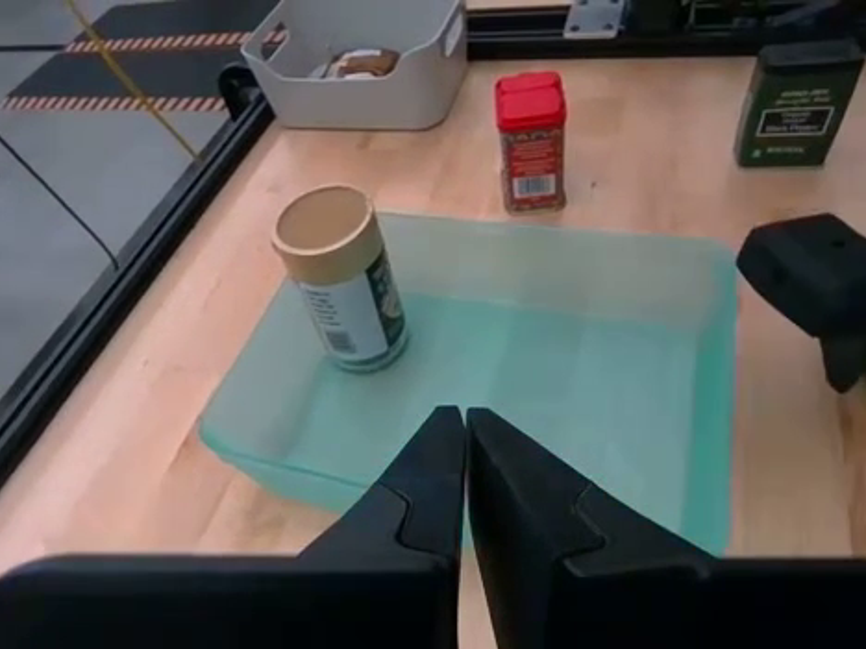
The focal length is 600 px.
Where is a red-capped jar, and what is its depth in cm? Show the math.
Position in the image: (530, 93)
Opposite edges: (527, 72), (539, 209)
Size in pixels = sqrt((539 - 527)^2 + (209 - 72)^2) = 138 px
Real size ≈ 9.8 cm
Distance from the camera = focal length * real size / size in pixels = 600 * 9.8 / 138 = 42.6 cm
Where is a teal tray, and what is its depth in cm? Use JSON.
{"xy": [574, 322], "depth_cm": 39.3}
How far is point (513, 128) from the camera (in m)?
0.412
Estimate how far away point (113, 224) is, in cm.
201.5
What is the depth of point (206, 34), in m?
2.820
